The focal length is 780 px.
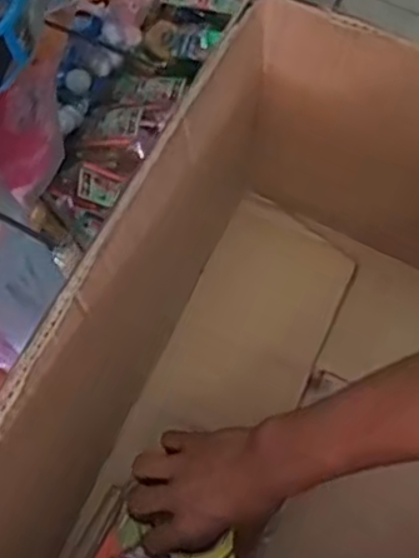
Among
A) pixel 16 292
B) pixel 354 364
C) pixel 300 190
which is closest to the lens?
pixel 354 364

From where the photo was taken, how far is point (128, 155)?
1.340 metres

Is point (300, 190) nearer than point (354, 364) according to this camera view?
No

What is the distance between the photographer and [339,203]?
2.723 ft

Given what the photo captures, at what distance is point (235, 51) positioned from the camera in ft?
1.710

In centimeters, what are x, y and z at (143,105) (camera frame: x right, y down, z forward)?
(-11.8, -30.9, 136.2)

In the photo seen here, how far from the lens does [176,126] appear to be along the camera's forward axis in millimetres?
502

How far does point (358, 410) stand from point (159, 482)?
187 mm

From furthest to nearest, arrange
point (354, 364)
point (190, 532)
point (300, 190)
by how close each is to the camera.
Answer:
point (300, 190) > point (354, 364) > point (190, 532)

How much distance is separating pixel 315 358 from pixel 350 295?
0.069 m

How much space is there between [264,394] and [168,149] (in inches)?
12.50

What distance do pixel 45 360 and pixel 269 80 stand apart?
28.5 centimetres

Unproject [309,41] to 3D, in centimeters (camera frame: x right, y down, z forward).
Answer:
(7.3, -17.1, 55.3)

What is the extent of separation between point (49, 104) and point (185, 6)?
549 mm

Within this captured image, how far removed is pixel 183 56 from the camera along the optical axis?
1.425m

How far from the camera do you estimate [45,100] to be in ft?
3.179

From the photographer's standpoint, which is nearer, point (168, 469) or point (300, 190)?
point (168, 469)

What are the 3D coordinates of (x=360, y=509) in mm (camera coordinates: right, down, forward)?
(120, 182, 663)

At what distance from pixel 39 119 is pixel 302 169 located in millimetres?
382

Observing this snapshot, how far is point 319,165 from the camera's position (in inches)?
31.73

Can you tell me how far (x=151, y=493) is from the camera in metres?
0.620

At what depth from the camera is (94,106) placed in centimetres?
139.2
